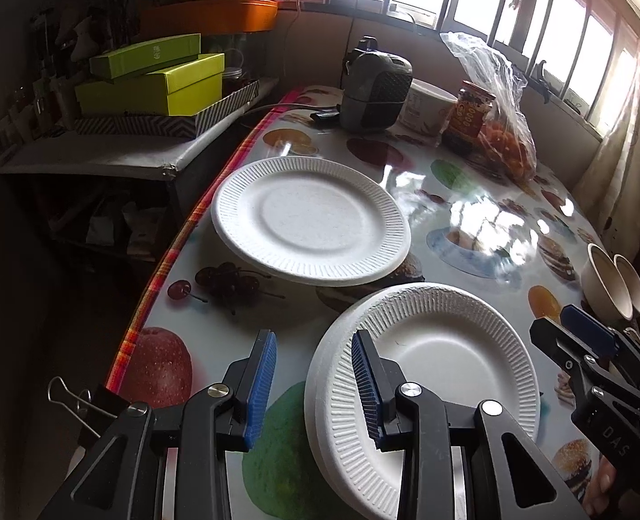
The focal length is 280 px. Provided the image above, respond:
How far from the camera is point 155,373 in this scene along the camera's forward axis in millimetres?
143

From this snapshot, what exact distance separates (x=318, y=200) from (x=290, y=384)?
0.169 m

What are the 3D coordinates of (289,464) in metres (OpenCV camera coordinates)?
(-0.017, 0.115, 0.124)

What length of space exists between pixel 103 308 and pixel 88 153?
0.640 meters

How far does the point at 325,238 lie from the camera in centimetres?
22.7

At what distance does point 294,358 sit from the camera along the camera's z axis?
16.7cm

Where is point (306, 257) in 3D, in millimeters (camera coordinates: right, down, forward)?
(-10, -2, 204)

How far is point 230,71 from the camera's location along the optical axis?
1.322 ft

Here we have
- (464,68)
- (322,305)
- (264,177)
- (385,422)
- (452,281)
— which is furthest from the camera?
(464,68)

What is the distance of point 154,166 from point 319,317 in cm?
27.3

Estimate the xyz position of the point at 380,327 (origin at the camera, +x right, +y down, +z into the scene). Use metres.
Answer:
(0.040, 0.043, 0.172)

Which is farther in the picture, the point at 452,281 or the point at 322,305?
the point at 452,281

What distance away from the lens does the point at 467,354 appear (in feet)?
0.589

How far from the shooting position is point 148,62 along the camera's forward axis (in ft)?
0.827

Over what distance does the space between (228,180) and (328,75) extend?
20.87 inches

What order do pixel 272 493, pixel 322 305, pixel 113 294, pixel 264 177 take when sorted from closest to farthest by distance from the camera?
pixel 272 493
pixel 322 305
pixel 264 177
pixel 113 294

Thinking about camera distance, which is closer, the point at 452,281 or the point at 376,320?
the point at 376,320

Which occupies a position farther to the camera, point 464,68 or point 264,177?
point 464,68

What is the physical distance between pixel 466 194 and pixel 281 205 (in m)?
0.254

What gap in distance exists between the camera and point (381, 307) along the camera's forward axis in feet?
0.581

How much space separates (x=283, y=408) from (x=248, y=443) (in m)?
0.092

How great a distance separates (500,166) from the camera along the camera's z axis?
42.4 cm

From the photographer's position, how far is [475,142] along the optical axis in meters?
0.438
